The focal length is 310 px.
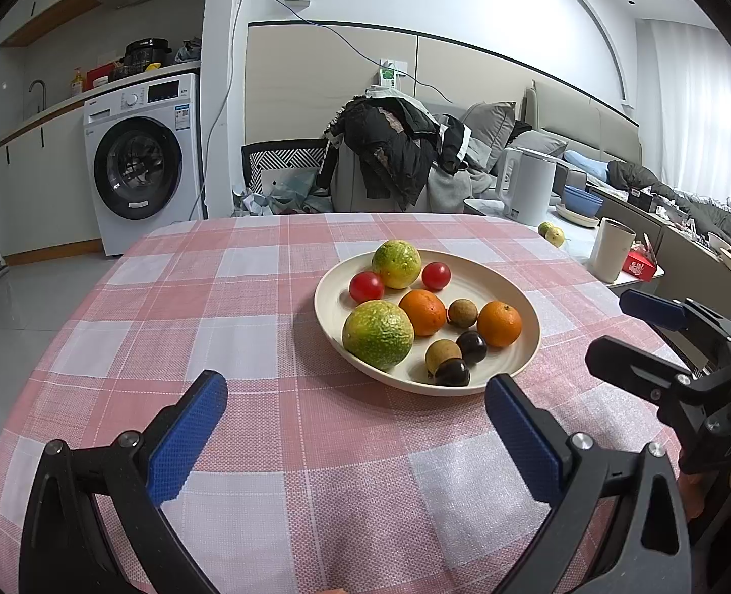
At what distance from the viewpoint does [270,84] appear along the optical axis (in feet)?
4.997

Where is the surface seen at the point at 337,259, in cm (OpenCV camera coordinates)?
(-3.9, -5.2, 43.0)

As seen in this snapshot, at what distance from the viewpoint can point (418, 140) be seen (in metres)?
1.172

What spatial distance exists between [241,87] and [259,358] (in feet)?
5.898

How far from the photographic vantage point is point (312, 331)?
0.303 m

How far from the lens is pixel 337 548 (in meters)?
0.137

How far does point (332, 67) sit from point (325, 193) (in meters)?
0.842

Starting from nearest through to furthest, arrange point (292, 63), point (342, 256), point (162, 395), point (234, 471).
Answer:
1. point (234, 471)
2. point (162, 395)
3. point (342, 256)
4. point (292, 63)

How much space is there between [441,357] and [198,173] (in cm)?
156.7

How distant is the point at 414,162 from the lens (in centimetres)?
122.4

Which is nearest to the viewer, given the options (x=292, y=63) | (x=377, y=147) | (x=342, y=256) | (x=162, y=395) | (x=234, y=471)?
(x=234, y=471)

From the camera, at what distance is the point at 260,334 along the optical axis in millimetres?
291

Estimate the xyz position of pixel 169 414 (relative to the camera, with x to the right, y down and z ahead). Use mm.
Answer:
(-55, 34, 71)

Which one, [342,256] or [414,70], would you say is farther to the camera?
[414,70]

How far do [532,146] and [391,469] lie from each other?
200.2cm

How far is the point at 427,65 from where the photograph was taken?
5.246 feet

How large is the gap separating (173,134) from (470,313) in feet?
5.175

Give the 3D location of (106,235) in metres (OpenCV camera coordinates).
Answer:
(-1.571, -0.358, 1.372)

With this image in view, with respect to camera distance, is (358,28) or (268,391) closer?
(268,391)

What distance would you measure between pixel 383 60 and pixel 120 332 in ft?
6.700

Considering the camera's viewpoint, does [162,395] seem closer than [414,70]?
Yes

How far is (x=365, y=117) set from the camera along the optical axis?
1.179 meters

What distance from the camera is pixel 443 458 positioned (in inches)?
7.71
